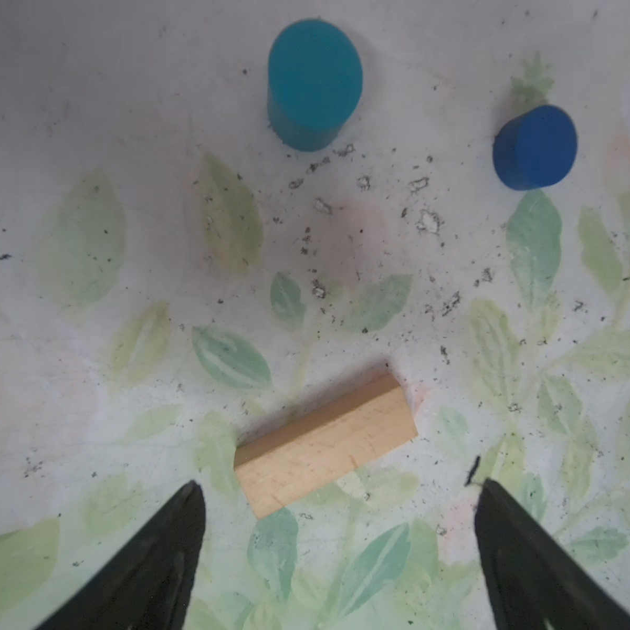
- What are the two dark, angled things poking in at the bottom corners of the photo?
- The gripper's fingers
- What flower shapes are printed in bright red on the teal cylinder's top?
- None; its top is plain
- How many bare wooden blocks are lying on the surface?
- One
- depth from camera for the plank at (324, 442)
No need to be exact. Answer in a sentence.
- I'd say 15 centimetres.
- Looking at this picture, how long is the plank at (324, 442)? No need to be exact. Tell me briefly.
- 7 centimetres.
